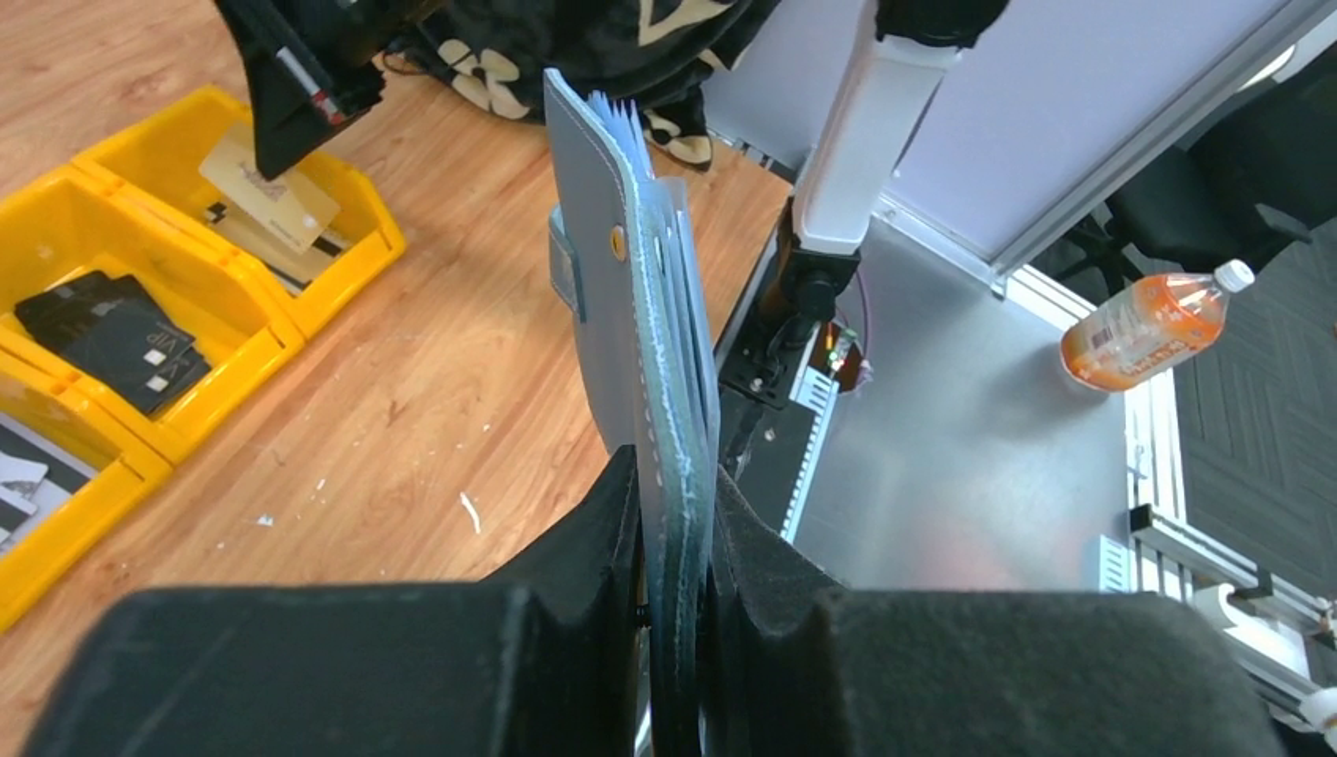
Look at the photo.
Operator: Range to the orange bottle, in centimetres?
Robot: 75 cm, roughly.
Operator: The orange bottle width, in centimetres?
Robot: Best guess: 10 cm.
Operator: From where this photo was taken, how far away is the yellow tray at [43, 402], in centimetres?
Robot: It's 40 cm away.
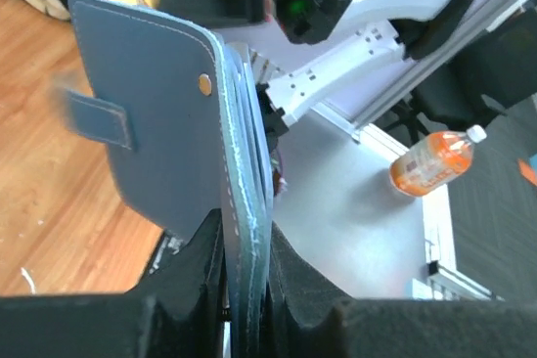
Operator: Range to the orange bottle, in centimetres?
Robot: 85 cm, roughly.
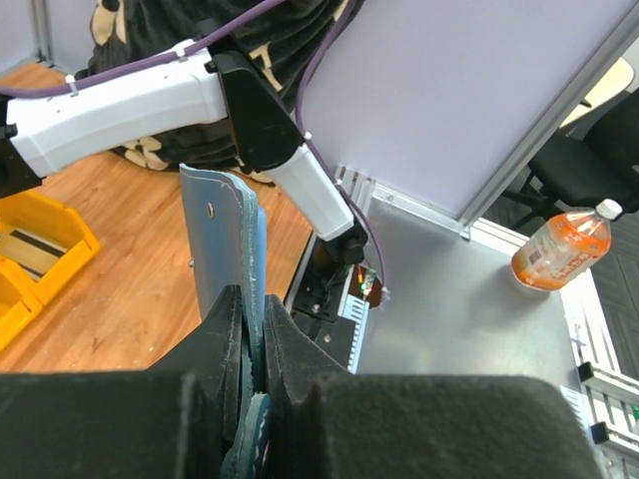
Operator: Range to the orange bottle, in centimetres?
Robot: 75 cm, roughly.
